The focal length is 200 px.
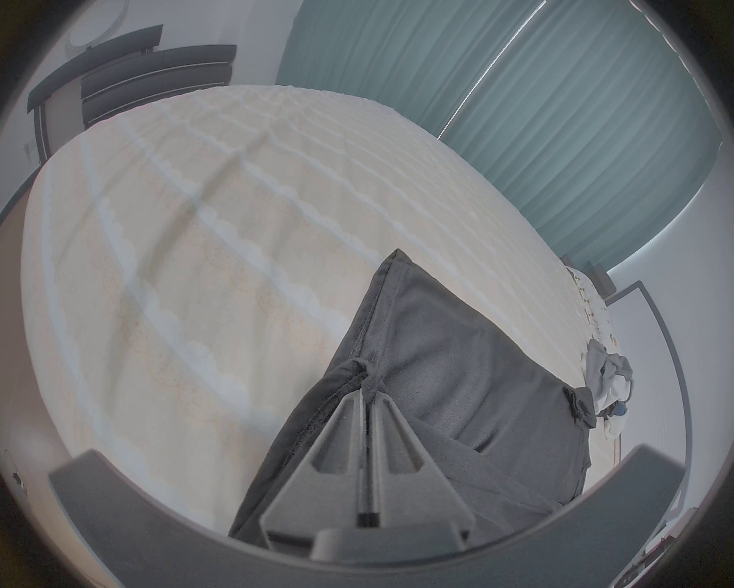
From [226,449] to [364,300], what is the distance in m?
0.136

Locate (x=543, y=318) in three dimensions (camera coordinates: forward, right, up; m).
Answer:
(0.332, 0.375, -0.052)

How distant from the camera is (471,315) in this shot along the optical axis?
0.630ft

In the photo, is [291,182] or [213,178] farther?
[291,182]

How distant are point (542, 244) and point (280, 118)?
1.195 metres

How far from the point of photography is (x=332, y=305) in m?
0.146

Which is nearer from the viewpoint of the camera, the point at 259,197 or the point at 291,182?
the point at 259,197

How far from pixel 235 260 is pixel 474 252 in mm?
325

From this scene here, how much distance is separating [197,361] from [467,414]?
201 mm

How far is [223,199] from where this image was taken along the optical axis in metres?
0.145

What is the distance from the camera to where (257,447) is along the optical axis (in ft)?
0.273

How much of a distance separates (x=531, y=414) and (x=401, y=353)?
19.4 centimetres

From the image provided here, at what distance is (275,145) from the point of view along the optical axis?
21.8cm

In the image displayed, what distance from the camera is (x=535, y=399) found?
0.590 ft

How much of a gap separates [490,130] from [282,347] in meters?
1.612

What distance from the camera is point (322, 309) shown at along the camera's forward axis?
0.142 meters

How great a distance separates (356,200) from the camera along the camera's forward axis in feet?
0.735

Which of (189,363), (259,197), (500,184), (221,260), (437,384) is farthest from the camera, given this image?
(500,184)

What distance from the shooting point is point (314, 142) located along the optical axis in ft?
0.866

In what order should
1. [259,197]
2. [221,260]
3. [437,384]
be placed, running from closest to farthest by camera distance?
[221,260] → [437,384] → [259,197]

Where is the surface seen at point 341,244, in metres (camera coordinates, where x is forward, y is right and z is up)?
(0.180, -0.023, 0.046)

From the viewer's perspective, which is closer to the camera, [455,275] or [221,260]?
[221,260]

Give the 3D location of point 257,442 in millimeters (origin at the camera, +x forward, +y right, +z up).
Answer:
(85, -60, -82)
